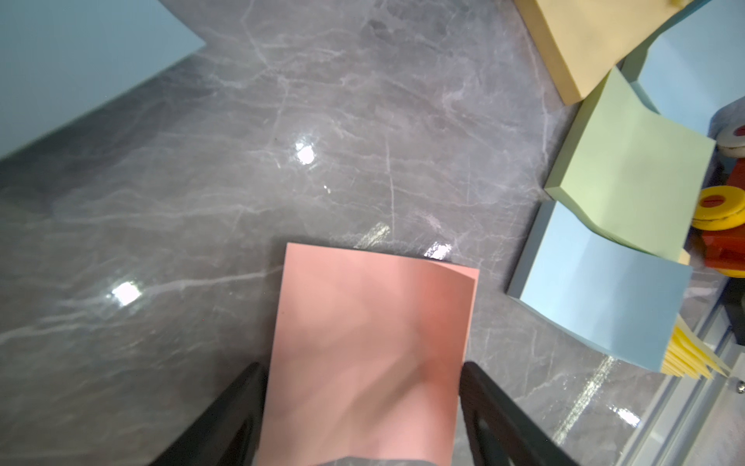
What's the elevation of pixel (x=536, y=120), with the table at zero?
0.0 cm
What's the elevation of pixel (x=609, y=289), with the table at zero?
1.6 cm
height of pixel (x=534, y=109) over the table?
0.0 cm
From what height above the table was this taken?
10.3 cm
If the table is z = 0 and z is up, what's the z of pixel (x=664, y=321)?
3.2 cm
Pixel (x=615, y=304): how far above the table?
1.8 cm
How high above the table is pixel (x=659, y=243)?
2.3 cm
